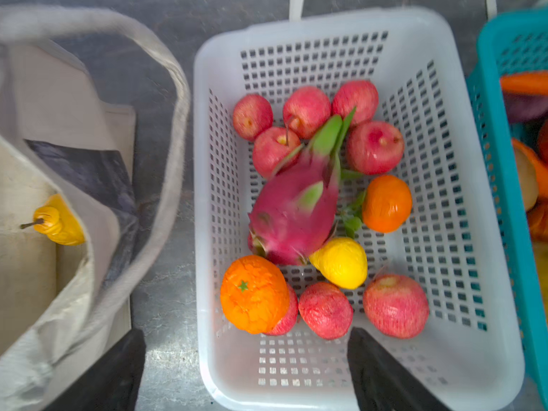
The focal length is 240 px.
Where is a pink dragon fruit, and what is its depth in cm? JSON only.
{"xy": [295, 206], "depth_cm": 22.9}
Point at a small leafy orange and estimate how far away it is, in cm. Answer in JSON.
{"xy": [255, 295], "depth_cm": 21.0}
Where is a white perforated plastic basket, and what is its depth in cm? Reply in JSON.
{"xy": [286, 377], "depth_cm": 22.1}
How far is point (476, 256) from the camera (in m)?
0.207
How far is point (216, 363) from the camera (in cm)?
21.2
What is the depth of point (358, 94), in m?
0.281
